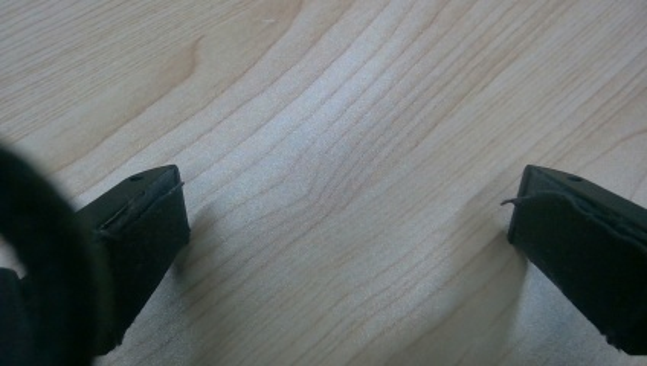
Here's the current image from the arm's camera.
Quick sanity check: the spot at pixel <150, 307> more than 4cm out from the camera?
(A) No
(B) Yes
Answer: B
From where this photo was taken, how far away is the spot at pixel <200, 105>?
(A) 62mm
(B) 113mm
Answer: B
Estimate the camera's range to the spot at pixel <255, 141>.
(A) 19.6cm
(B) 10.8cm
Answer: B
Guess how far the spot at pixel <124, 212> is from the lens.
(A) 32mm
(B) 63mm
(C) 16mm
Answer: B
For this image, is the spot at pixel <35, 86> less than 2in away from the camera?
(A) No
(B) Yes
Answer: A
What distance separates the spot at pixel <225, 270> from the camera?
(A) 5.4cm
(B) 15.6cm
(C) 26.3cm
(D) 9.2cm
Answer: D
